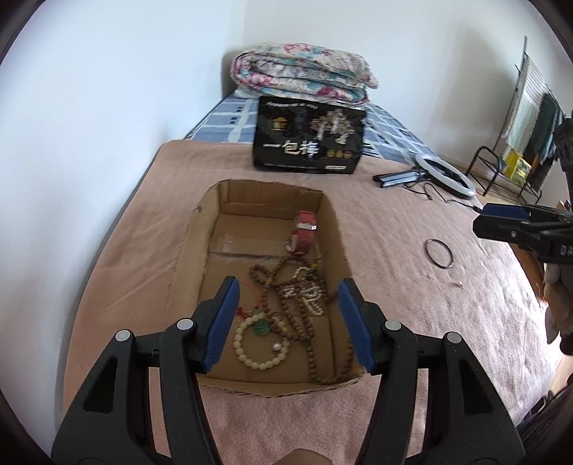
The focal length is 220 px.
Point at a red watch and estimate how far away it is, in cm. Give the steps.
Location: (301, 241)
Edge pixels: (296, 254), (310, 211)
Apparent size = √((310 − 296)² + (254 − 211)²) = 45 px
Actual size ≈ 5.6 cm
Distance = focal length × actual size ÷ apparent size = 220 × 5.6 ÷ 45 = 27.4 cm
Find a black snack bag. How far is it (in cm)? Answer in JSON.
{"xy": [305, 136], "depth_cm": 42.0}
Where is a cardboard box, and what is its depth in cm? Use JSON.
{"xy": [241, 223], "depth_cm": 32.9}
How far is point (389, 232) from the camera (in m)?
0.367
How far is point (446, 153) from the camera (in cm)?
166.6
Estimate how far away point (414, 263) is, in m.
0.321
